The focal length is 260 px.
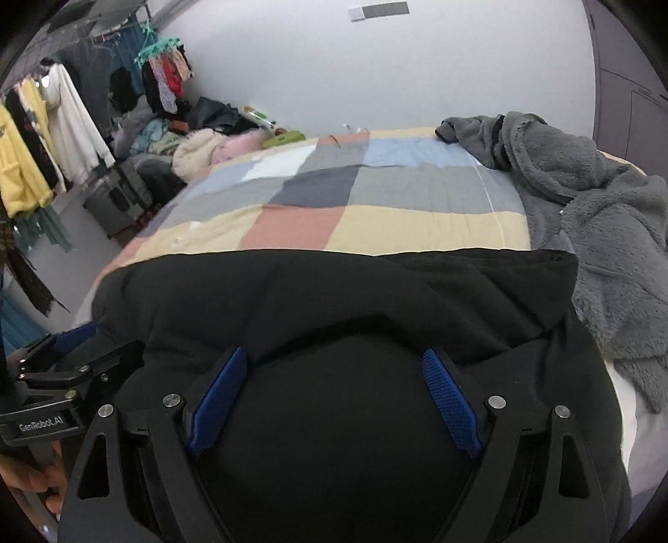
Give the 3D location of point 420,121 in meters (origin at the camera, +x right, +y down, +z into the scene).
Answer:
(0.536, -0.943, 1.259)

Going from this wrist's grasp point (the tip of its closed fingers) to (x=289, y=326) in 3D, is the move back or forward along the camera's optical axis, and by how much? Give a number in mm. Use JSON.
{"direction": "back", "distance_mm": 19}

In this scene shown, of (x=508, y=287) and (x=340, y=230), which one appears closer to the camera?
(x=508, y=287)

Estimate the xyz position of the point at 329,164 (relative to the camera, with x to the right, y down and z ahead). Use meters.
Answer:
(-0.005, -0.271, 0.565)

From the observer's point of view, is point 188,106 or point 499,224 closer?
point 499,224

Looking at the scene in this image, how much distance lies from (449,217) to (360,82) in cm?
134.5

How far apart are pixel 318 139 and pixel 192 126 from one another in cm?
124.0

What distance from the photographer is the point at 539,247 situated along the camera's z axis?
0.240m

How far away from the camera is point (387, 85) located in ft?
3.769

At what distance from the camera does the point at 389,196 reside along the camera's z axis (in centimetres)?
42.2

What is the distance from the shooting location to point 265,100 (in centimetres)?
137.9

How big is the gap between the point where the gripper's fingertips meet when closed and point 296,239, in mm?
307

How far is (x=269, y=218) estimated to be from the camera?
47.7cm

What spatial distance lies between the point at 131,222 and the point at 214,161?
68.2 centimetres

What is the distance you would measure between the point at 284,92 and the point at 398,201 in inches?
57.80

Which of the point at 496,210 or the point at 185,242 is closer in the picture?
the point at 496,210

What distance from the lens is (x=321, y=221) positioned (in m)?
0.427

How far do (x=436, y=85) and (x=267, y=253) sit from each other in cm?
155.3

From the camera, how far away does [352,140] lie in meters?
0.629

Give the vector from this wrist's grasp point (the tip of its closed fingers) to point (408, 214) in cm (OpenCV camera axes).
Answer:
(12.0, -13.6, 24.8)

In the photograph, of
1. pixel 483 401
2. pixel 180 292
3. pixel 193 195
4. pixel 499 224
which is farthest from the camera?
pixel 193 195

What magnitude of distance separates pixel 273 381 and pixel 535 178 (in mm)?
433

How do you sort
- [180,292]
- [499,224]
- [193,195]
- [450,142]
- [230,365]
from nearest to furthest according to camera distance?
[230,365] < [180,292] < [499,224] < [450,142] < [193,195]

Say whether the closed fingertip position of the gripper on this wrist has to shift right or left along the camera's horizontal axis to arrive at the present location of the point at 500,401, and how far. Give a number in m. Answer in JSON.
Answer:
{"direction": "right", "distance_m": 0.057}

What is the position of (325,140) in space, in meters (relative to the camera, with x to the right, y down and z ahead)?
(-0.016, -0.413, 0.686)

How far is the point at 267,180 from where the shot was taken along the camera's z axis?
0.600m

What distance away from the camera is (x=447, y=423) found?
7.6 centimetres
